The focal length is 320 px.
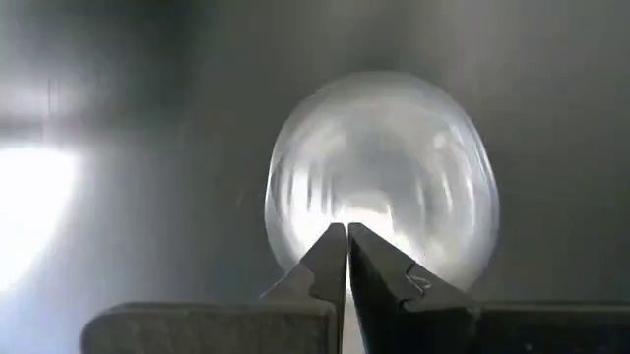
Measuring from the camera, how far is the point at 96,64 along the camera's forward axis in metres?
0.17

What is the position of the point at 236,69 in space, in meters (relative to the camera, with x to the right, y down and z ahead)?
(-0.039, -0.054, 0.155)

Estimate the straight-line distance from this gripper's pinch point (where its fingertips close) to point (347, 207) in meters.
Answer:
0.04

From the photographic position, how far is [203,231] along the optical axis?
6.86 inches

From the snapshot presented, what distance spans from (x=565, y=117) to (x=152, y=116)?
197mm

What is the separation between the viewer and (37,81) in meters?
0.17

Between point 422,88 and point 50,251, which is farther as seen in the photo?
point 50,251

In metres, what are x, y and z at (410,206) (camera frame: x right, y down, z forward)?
(0.044, 0.013, 0.150)

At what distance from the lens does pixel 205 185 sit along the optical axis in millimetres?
170

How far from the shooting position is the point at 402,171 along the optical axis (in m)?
0.15

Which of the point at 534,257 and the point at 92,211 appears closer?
the point at 534,257

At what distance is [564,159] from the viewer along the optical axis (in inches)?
5.49

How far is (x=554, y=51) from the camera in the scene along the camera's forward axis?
132 mm

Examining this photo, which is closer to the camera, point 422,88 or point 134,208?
point 422,88

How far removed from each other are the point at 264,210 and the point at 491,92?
0.393ft

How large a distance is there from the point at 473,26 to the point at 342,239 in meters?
0.11

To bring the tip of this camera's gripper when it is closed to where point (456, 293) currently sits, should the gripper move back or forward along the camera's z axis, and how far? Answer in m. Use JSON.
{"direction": "back", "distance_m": 0.049}

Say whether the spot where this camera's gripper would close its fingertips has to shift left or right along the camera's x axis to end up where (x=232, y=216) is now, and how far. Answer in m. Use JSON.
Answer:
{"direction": "left", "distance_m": 0.055}

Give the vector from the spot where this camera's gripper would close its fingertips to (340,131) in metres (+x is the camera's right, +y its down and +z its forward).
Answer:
(0.000, -0.042, 0.038)

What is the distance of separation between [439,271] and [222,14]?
0.16 meters

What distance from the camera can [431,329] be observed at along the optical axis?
0.05 m

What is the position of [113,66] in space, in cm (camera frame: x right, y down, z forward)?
(-10.6, -5.9, 16.5)

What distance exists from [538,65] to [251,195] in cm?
14.4

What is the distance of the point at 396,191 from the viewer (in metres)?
0.15

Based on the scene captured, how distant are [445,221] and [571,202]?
2.20 inches
